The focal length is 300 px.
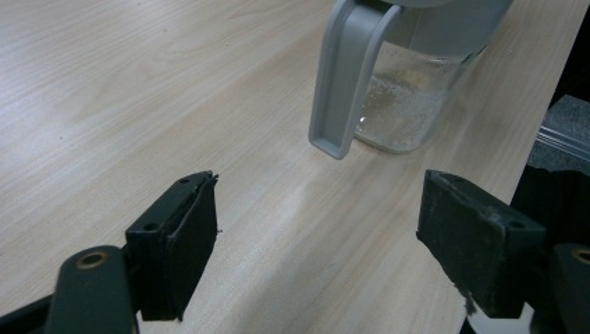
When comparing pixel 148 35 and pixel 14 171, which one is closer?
pixel 14 171

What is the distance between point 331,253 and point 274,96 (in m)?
0.121

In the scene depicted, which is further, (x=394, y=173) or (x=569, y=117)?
(x=569, y=117)

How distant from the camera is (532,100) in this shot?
0.743ft

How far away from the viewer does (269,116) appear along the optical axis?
20.6 cm

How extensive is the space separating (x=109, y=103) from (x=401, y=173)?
0.199 m

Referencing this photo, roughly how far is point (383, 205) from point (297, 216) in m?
0.048

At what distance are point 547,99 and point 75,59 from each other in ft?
1.204

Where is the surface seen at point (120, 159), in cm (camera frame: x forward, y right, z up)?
(17.8, -10.4, 0.5)

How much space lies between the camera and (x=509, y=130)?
206mm

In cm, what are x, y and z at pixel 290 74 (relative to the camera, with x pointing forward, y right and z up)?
(23.4, -0.4, 7.2)

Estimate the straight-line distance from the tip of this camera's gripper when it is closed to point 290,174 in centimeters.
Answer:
6.5

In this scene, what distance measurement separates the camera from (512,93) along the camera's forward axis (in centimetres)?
23.1

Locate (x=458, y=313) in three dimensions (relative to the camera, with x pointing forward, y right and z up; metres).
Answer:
(0.134, 0.073, -0.065)

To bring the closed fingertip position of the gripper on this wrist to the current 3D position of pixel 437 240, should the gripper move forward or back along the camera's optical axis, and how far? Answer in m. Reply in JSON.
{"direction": "back", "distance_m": 0.022}

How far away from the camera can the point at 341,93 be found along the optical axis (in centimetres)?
13.2

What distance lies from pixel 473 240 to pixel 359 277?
75 mm

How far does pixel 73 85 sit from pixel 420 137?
241 mm

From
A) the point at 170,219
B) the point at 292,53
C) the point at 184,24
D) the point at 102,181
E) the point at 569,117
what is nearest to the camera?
the point at 170,219

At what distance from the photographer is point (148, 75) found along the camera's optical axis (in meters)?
0.226

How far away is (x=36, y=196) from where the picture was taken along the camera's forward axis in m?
0.161

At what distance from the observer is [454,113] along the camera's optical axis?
21.4cm

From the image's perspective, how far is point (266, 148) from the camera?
188 mm

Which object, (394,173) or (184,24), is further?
(184,24)

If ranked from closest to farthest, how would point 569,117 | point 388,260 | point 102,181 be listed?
point 388,260 → point 102,181 → point 569,117

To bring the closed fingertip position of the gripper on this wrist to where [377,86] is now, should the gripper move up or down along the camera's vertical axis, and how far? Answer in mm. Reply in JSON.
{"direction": "up", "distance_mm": 49}

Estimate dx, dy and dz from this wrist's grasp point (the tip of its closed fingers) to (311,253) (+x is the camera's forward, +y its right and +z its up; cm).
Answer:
(3.5, -0.2, -3.5)
